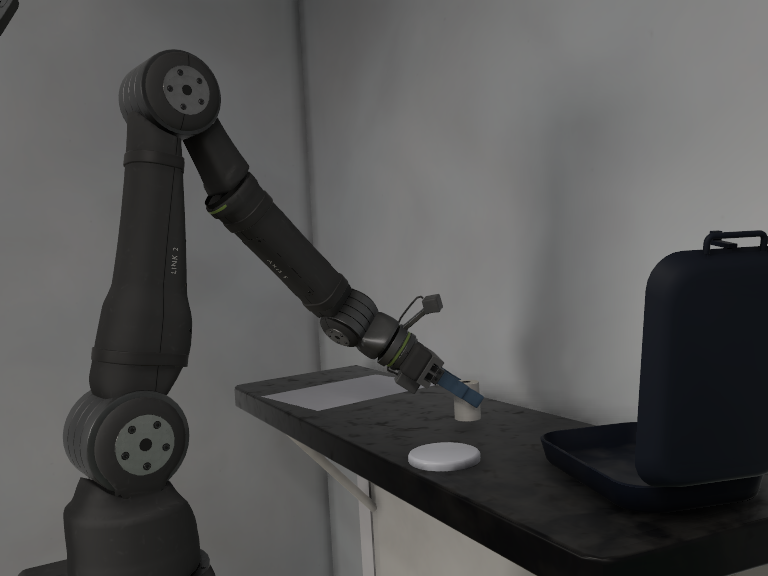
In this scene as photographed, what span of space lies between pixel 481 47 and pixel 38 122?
1097 mm

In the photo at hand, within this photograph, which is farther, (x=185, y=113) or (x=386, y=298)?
(x=386, y=298)

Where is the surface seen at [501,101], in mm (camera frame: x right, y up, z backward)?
(209, 332, -1232)

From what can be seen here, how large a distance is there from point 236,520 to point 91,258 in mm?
815

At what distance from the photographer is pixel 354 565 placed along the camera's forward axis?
1.936 metres

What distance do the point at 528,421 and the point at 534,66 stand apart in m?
0.583

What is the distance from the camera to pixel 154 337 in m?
0.812

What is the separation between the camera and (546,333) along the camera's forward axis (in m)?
1.173

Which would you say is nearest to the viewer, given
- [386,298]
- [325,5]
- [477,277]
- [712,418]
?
[712,418]

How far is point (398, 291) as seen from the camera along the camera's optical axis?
1.606 meters

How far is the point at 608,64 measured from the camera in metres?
1.013

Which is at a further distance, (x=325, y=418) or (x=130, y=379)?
(x=325, y=418)

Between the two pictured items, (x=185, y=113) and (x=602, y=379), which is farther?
(x=602, y=379)

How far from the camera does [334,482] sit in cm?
201.8

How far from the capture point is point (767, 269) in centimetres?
62.7

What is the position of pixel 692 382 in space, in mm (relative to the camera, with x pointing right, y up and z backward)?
(283, -87, -635)

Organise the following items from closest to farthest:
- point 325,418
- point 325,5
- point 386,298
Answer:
point 325,418
point 386,298
point 325,5

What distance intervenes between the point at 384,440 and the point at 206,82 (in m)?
0.556

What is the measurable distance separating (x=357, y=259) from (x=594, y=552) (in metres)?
1.232

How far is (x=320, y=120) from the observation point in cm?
191.9

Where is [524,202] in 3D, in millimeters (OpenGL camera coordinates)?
(243, 148, -1198)

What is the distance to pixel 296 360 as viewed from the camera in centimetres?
200.8

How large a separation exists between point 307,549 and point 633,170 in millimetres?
1520
